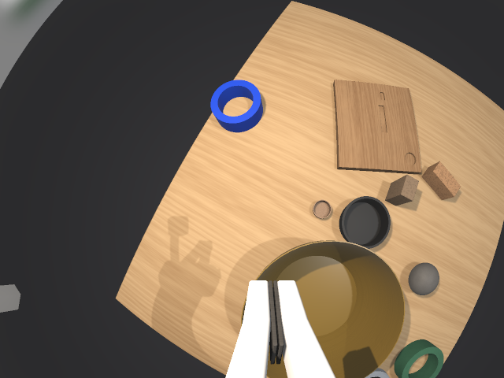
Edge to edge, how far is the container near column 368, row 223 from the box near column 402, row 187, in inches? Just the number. 0.9
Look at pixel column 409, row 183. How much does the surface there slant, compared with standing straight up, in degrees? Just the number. 89
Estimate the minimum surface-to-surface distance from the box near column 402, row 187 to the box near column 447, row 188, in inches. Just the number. 2.4
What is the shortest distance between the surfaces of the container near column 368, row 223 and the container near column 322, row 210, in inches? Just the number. 0.8
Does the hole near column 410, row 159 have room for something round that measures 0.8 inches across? Yes
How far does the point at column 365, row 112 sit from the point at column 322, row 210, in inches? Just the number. 9.2
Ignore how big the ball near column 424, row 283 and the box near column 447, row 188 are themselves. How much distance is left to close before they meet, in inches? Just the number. 5.7
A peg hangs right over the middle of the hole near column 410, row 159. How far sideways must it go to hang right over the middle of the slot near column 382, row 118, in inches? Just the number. 4.1
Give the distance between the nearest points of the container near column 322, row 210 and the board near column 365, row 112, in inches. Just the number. 2.9
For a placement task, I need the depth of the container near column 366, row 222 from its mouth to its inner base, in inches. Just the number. 1.4
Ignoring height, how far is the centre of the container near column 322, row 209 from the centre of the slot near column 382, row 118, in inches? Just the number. 9.6
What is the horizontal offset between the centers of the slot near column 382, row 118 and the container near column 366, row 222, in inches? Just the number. 9.1
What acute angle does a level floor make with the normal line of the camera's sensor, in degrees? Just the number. 77
